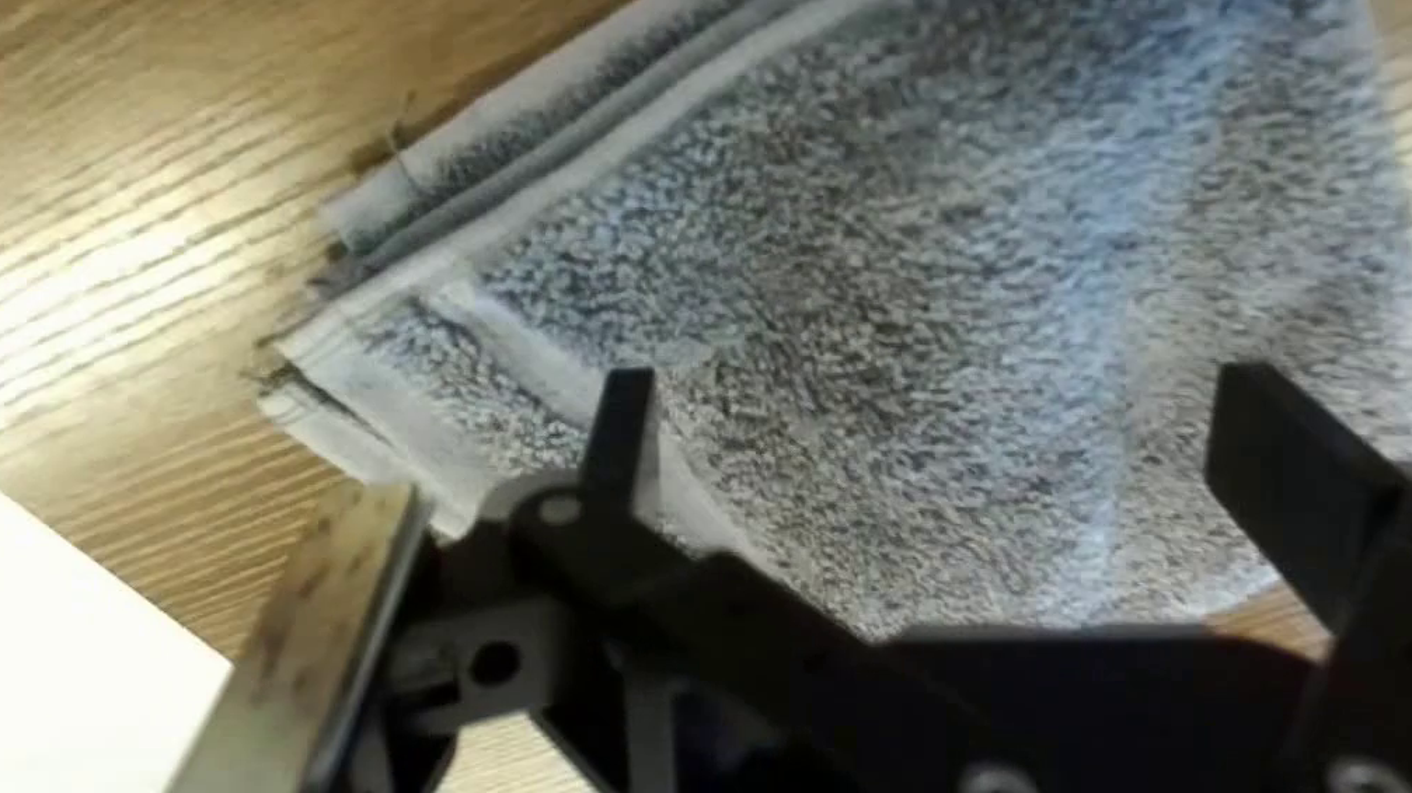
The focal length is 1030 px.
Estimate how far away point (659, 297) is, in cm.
17.5
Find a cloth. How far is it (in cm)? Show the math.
Pixel: (956, 174)
Edges: (274, 381), (1392, 139)
Size in pixels = sqrt((1392 - 274)**2 + (381 - 139)**2) = 1144 px
Actual size ~ 19.5 cm
Distance = focal length * actual size / size in pixels = 1030 * 19.5 / 1144 = 17.6 cm
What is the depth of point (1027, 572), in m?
0.208
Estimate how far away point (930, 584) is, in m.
0.218
